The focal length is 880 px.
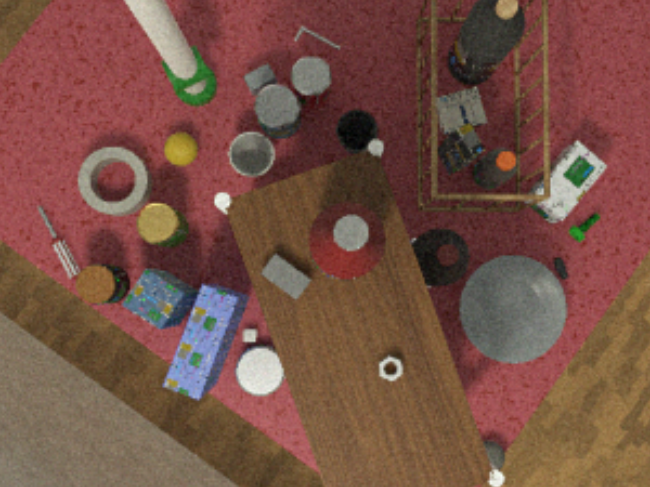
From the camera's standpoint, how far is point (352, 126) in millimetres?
1552

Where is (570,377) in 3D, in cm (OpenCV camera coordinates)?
(67.7, 37.1, 239.0)

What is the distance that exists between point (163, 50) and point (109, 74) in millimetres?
327

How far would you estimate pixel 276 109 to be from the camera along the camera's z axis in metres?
1.456

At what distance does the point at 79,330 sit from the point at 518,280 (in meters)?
1.315

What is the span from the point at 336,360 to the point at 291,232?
0.162 m

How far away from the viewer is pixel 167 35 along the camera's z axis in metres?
1.218

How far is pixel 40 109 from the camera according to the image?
1.565 metres

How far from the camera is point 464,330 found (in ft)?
4.995

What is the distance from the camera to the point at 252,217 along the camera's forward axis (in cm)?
106.0

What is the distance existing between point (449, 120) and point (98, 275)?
64.6 centimetres

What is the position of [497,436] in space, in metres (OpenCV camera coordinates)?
(0.304, 0.341, 1.537)

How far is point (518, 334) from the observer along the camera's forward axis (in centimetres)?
154.3

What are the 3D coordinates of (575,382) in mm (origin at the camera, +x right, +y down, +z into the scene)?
(689, 383, 2389)

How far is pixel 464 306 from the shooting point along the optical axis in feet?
5.014

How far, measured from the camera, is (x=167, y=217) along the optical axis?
143.3 cm
